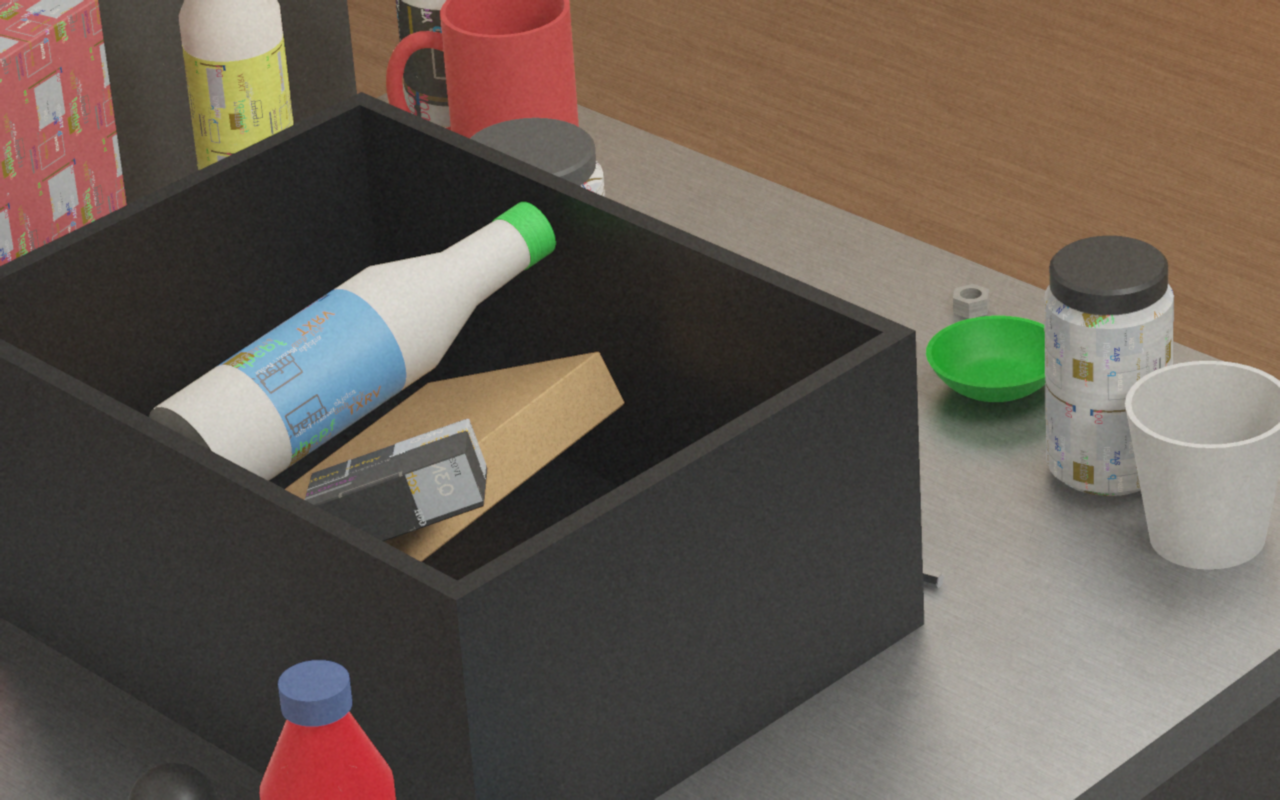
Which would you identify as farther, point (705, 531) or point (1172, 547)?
point (1172, 547)

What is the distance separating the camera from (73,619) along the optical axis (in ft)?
6.87

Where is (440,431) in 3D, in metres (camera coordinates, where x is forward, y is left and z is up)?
(2.042, 0.097, -0.015)

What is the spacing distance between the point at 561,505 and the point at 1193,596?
33.7cm

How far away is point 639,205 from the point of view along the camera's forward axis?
248.6 cm

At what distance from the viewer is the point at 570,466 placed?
2.24 metres

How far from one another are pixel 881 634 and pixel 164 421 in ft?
1.20

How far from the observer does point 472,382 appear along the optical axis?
2.20 m

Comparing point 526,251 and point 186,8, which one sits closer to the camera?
point 526,251

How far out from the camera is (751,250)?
7.976ft

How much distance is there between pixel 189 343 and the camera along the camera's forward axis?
7.264 feet

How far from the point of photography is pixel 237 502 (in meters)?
1.93

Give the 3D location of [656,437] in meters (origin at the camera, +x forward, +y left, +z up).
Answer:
(2.175, -0.009, -0.019)

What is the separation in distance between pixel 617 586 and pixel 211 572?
0.665ft

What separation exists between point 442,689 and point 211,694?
0.19m

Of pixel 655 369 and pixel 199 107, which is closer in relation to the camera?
pixel 655 369

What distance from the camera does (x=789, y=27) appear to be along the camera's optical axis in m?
4.56
